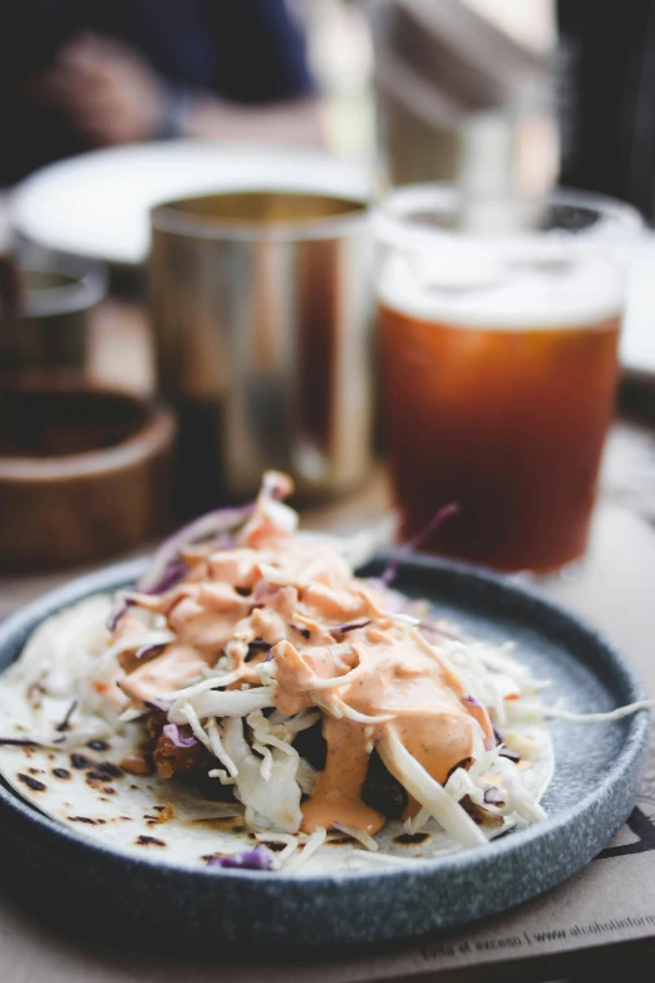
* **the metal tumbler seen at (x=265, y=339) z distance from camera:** 62 cm
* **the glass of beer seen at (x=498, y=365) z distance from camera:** 57 cm
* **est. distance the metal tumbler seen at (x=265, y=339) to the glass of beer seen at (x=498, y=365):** 9 cm
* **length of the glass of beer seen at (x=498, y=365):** 13 cm
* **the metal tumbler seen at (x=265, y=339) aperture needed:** 8 cm
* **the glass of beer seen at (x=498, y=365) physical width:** 8 cm
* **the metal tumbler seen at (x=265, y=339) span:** 11 cm
